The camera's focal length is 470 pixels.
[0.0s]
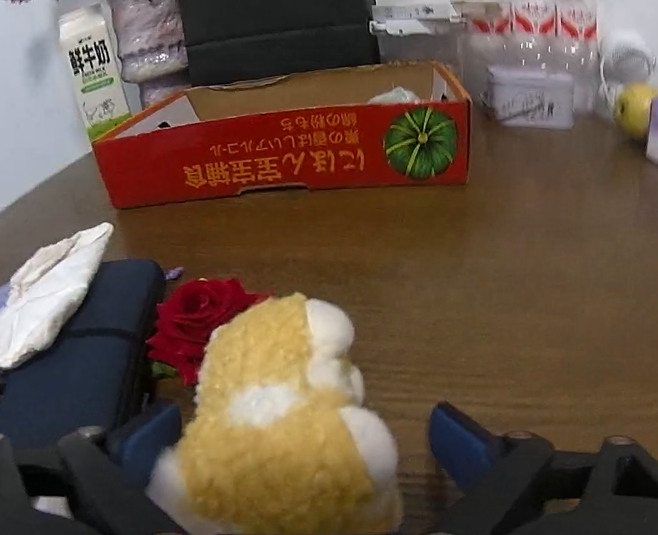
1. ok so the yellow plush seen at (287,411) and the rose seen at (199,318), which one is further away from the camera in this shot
rose
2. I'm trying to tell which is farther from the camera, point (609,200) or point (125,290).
point (609,200)
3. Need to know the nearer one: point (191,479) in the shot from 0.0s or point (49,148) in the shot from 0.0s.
point (191,479) in the shot from 0.0s
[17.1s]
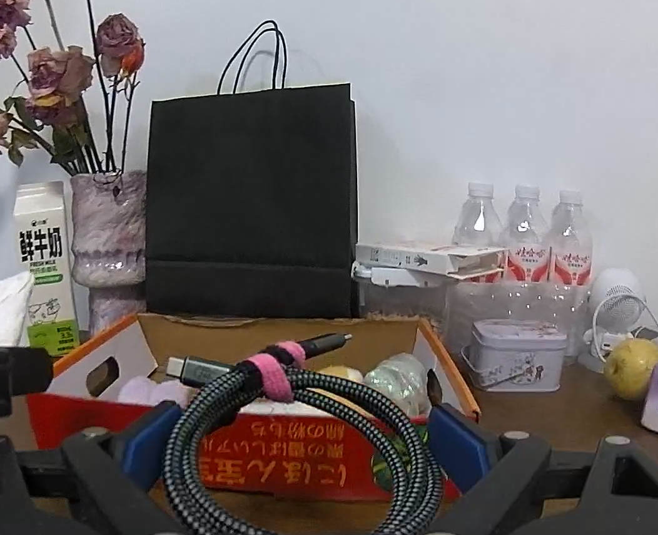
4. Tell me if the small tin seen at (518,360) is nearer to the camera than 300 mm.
Nope.
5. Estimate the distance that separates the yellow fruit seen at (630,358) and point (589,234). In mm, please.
178
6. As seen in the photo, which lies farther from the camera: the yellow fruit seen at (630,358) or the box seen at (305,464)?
yellow fruit
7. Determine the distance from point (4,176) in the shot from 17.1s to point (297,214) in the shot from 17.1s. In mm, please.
593
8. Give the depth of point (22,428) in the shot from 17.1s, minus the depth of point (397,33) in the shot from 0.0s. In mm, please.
-157
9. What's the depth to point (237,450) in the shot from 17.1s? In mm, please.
281
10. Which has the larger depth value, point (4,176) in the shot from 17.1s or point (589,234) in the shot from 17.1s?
point (4,176) in the shot from 17.1s
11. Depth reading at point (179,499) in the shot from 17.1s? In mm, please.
98
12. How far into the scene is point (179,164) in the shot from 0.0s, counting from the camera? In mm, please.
376
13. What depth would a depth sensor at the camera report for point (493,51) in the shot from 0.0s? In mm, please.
536
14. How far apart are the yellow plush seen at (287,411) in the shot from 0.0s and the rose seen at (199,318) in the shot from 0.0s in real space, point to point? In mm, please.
100
